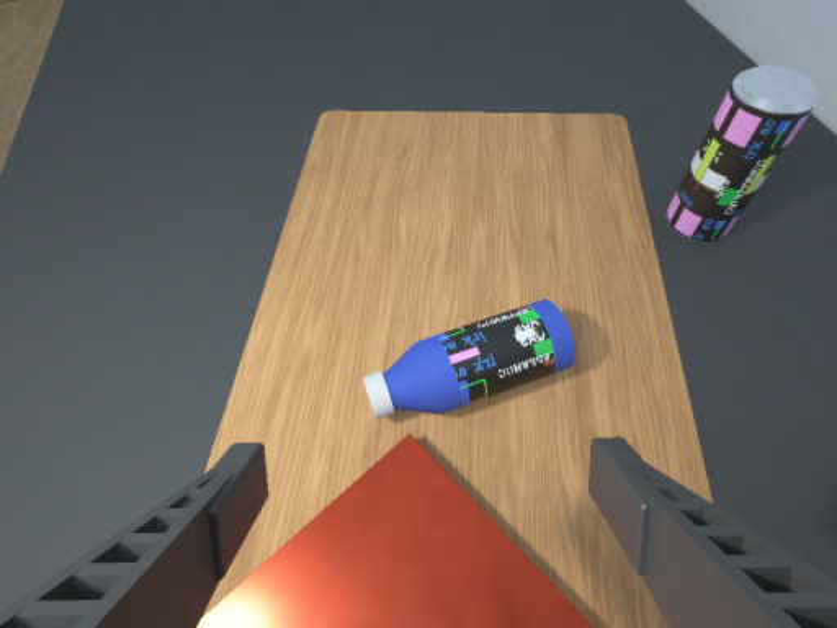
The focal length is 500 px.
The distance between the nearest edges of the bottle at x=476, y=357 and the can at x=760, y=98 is 6.4 in.
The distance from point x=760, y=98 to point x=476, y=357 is 10.0 in.
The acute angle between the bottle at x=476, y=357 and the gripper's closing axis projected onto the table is 19°.
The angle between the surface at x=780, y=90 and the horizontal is 0°.
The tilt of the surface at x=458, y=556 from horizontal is 0°.
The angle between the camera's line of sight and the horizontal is 56°.
